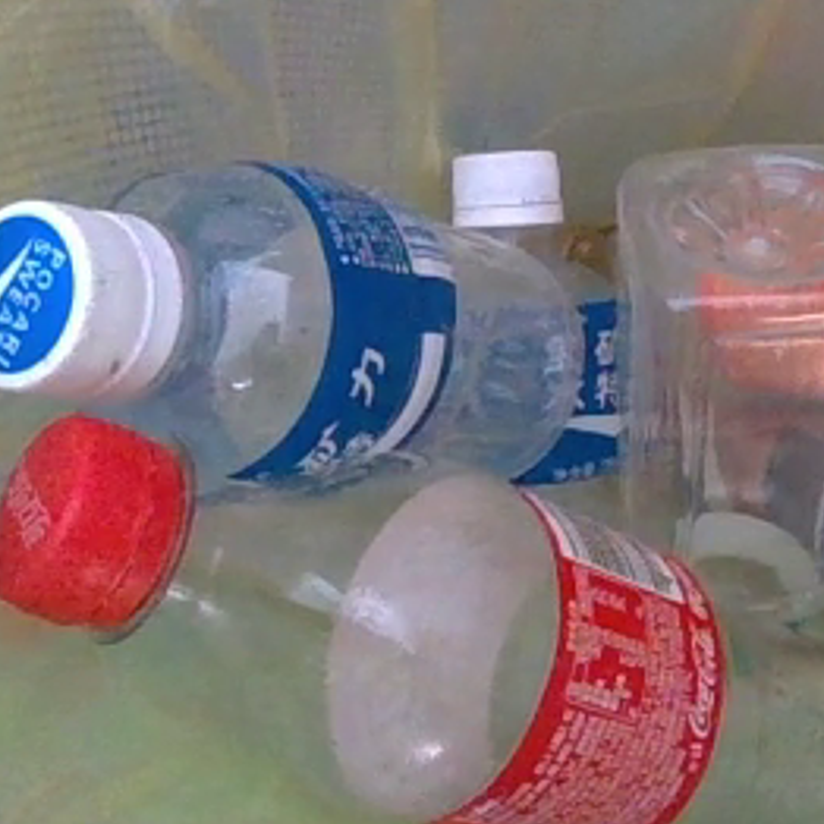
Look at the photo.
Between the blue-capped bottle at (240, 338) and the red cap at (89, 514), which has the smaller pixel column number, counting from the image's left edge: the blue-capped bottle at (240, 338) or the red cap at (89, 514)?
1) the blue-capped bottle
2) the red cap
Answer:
2
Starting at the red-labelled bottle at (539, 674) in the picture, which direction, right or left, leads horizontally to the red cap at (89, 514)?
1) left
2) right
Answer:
1
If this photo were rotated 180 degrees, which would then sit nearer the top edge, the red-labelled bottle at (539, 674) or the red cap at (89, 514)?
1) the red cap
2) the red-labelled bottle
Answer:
2
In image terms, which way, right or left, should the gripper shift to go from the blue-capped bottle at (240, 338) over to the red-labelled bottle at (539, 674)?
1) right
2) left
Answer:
1
